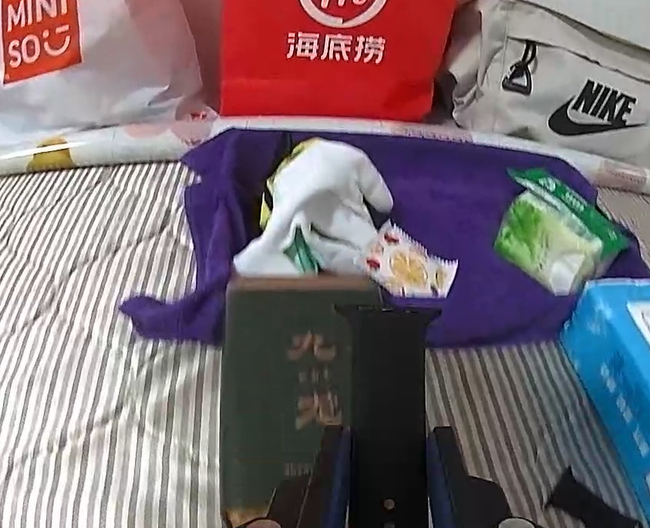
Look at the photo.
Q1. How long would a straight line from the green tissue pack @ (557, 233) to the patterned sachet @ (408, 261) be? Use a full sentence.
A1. The distance of the green tissue pack @ (557, 233) from the patterned sachet @ (408, 261) is about 11.2 cm.

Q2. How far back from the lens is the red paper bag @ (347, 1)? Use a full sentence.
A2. In this image, the depth of the red paper bag @ (347, 1) is roughly 40.6 cm.

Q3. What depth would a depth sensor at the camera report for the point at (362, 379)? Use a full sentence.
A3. The camera sees the point at (362, 379) at a depth of 12.6 cm.

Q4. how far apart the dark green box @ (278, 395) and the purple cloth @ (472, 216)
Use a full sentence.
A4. The vector from the dark green box @ (278, 395) to the purple cloth @ (472, 216) has a length of 27.3 cm.

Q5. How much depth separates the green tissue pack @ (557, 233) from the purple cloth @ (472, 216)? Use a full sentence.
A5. How much farther the purple cloth @ (472, 216) is than the green tissue pack @ (557, 233) from the camera: 8.5 cm.

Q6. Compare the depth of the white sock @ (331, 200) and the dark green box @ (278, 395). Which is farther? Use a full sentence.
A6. From the camera's viewpoint, the farther of the white sock @ (331, 200) and the dark green box @ (278, 395) is the white sock.

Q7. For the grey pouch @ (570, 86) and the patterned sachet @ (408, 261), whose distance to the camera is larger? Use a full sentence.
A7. Of the grey pouch @ (570, 86) and the patterned sachet @ (408, 261), the camera is farther from the grey pouch.

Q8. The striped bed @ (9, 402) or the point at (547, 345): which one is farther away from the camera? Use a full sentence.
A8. Out of the striped bed @ (9, 402) and the point at (547, 345), the one further from the camera is the point at (547, 345).

